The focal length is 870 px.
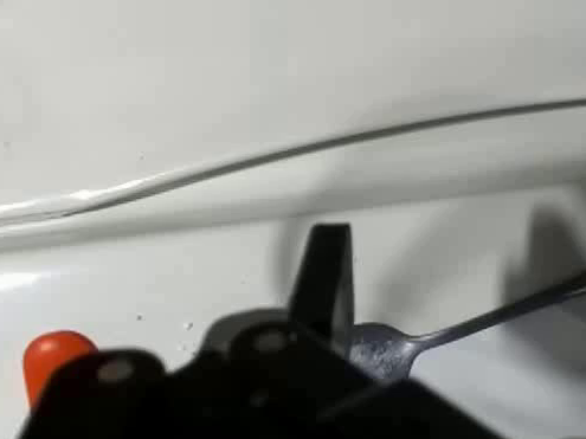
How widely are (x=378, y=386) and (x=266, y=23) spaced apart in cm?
25.5

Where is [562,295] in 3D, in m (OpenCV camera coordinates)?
(0.105, 0.030, 0.330)

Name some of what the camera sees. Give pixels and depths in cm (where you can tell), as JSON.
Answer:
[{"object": "white appliance", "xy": [159, 262], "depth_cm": 32.7}, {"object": "metal spoon", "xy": [541, 299], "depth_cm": 33.0}, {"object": "orange spoon", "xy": [55, 355]}]

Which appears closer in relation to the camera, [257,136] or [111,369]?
[111,369]

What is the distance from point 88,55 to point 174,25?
3.4 centimetres

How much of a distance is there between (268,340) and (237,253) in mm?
208

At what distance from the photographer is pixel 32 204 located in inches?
13.09

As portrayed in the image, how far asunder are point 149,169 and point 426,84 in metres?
0.108

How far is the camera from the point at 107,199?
33.1cm

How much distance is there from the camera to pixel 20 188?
334 millimetres

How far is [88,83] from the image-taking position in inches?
13.29

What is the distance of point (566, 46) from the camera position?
0.326 meters

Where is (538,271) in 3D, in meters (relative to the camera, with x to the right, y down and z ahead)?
(0.095, 0.021, 0.329)

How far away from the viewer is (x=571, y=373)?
13.29 inches

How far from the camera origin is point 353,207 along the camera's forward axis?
0.331 m

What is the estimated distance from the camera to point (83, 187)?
0.332 m

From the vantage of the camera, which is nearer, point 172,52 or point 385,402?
point 385,402

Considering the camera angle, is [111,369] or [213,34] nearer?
[111,369]
